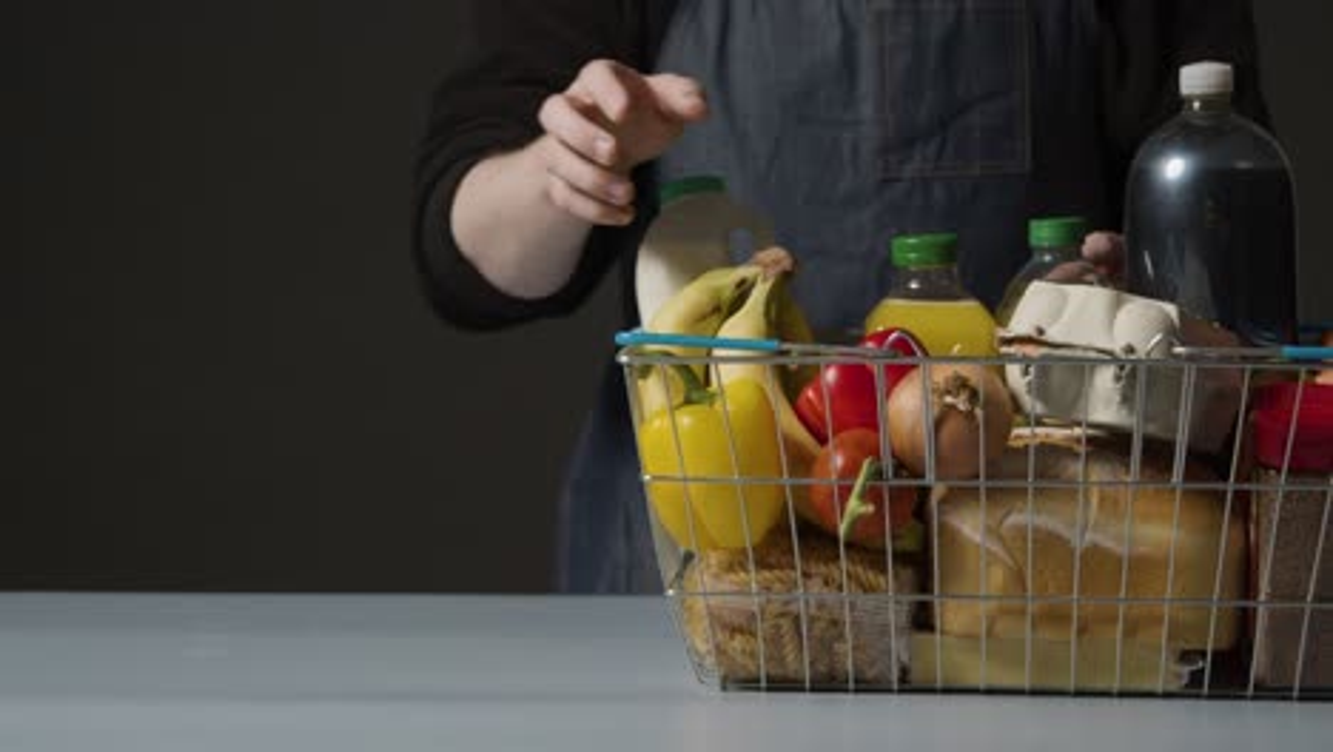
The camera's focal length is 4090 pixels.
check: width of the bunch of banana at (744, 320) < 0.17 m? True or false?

true

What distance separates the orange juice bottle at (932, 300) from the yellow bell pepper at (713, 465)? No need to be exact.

0.2 m

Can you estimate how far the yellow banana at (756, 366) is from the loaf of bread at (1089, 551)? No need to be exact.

0.2 m

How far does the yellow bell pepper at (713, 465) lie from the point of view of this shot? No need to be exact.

2.3 m

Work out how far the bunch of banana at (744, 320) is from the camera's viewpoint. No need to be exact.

2.4 m

